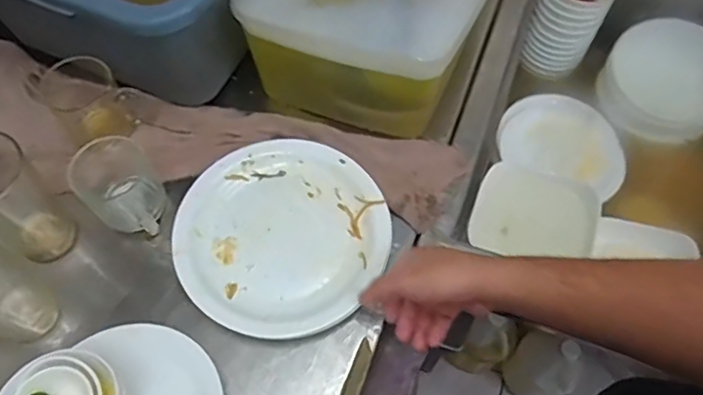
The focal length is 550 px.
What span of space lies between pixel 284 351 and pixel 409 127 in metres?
0.30

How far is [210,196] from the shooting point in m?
0.62

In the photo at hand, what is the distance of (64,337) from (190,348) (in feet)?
0.72

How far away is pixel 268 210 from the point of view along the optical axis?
24.68 inches

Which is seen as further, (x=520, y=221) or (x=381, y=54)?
(x=520, y=221)

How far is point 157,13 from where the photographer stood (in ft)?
1.75

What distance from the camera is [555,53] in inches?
36.99

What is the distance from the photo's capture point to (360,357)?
0.56m

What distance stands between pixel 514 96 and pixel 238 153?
0.59 meters

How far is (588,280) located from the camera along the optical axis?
0.43 meters

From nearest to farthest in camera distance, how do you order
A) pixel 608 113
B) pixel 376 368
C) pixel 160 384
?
pixel 160 384 < pixel 376 368 < pixel 608 113

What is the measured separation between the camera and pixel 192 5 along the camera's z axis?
1.797 feet

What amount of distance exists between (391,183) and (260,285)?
19.4 centimetres

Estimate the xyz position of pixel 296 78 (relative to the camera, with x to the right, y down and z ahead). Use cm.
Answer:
(-6.4, -13.8, 64.4)

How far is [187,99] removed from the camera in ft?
2.24

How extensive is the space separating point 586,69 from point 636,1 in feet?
0.43

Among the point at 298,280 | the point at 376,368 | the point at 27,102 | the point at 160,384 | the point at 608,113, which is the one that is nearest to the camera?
the point at 160,384

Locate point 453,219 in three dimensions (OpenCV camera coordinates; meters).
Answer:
(0.117, 0.025, 0.638)

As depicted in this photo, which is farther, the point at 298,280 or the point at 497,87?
the point at 497,87

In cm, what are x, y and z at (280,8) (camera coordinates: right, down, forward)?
(-7.5, -19.9, 58.5)

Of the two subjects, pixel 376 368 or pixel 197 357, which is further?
pixel 376 368

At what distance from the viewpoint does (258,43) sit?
0.62m

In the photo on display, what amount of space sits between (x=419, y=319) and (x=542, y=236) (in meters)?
0.24
